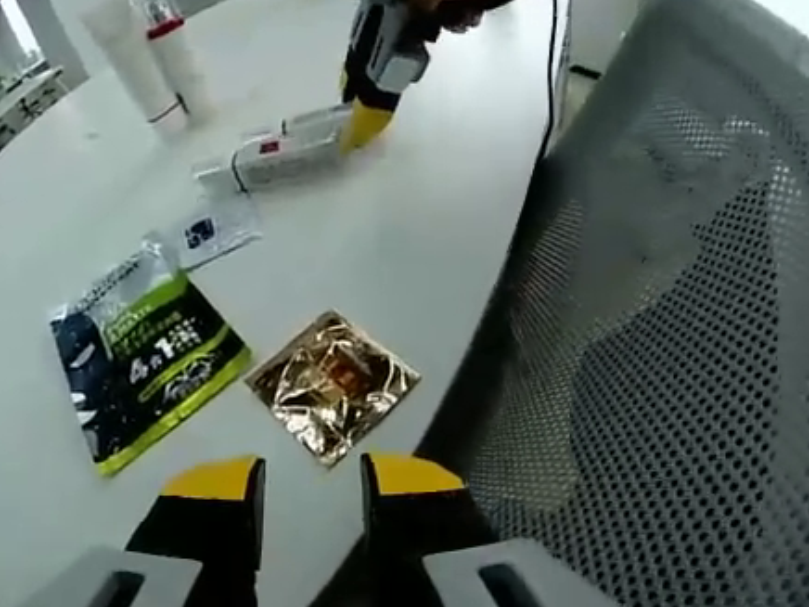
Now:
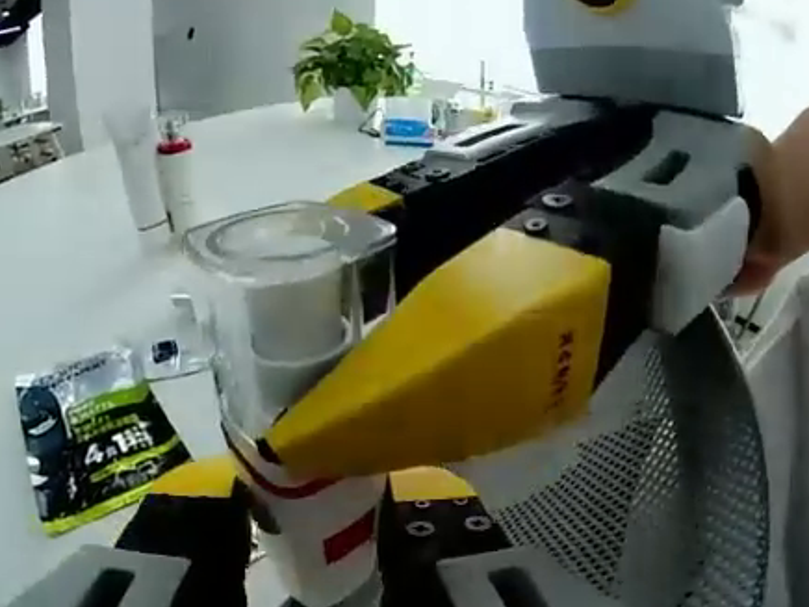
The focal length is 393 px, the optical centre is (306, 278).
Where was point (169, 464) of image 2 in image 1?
[220, 361]
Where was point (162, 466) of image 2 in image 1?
[213, 365]
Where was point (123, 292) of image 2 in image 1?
[147, 188]
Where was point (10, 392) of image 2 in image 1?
[46, 331]
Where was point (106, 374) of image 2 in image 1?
[140, 276]
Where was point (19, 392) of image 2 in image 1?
[55, 327]
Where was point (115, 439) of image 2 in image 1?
[159, 345]
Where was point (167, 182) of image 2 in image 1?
[168, 65]
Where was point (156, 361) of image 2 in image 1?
[192, 246]
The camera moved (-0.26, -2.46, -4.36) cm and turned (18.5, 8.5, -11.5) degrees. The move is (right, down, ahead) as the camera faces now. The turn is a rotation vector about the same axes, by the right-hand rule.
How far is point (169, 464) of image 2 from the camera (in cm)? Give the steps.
Match in image 1: (220, 361)
Lens distortion: too large to triangulate
Depth ≈ 21.9 cm
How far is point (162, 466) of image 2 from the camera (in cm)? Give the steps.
Match in image 1: (213, 365)
Lens distortion: too large to triangulate
Depth ≈ 21.8 cm
